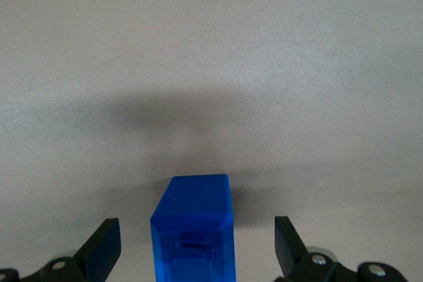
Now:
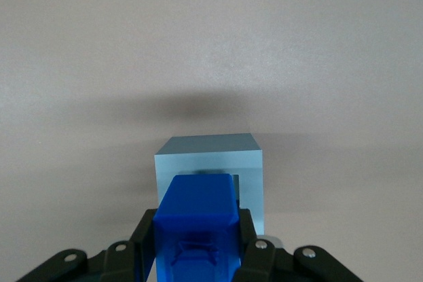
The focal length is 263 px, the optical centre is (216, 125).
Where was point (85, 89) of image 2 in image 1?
[403, 108]
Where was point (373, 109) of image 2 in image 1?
out of view
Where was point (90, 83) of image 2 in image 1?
[412, 100]
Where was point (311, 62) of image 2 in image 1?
out of view
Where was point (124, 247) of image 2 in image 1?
on the gripper
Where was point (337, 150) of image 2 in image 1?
out of view
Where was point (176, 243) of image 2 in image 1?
moved
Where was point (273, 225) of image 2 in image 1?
out of view
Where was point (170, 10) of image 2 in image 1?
out of view
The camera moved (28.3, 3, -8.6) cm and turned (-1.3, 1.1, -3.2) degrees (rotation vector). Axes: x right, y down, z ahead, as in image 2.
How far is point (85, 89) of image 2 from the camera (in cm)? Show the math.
In image 1: (403, 108)
Lens distortion: small
With the camera's turn undone = (403, 108) rotated by (1.3, -1.1, 3.2) degrees = (397, 112)
Shift in x = 397 - 85 = 312 px
Pixels from centre = 397 - 216 = 181 px
Depth = (focal length × move right - pixels from centre × move ahead) / shift = (263 × 28.3 - 181 × (-8.6)) / 312 = (7442.9 - (-1556.6)) / 312 = 8999.5 / 312 = 28.8 cm
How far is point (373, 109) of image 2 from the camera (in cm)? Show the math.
In image 1: out of view, so can't triangulate
Depth ≈ 28.3 cm
